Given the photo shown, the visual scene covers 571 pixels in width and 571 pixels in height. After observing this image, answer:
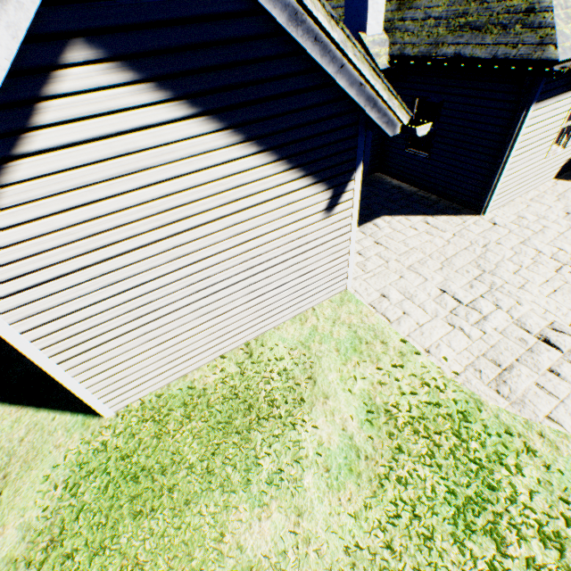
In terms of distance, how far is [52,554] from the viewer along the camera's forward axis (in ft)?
11.5

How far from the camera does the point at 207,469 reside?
4.01 meters

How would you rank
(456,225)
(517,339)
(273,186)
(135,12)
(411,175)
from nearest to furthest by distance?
1. (135,12)
2. (273,186)
3. (517,339)
4. (456,225)
5. (411,175)

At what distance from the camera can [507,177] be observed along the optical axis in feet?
24.4

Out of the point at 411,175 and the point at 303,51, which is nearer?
the point at 303,51

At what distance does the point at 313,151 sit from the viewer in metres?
3.99

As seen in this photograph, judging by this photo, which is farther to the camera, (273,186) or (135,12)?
(273,186)

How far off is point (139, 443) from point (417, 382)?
14.7ft

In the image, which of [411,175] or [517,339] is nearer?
[517,339]

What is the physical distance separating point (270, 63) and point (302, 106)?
1.99 feet

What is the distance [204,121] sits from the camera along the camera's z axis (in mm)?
3086

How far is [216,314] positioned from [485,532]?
4443 millimetres

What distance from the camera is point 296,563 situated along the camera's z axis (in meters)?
3.26

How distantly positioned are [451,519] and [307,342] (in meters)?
3.11

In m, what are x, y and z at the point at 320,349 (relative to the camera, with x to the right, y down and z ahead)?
(0.66, 1.19, 5.34)

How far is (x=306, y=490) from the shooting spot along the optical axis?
3.78 metres

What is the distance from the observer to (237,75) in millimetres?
3004

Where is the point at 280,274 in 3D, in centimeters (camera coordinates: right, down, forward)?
(-9, -20, 503)

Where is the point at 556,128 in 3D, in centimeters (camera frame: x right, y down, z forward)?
(696, -405, 734)

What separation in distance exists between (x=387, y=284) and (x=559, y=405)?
3336 mm

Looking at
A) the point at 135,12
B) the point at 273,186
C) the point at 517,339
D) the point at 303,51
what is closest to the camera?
the point at 135,12

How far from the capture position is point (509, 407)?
4.29 meters

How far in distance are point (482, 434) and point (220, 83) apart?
18.3 feet
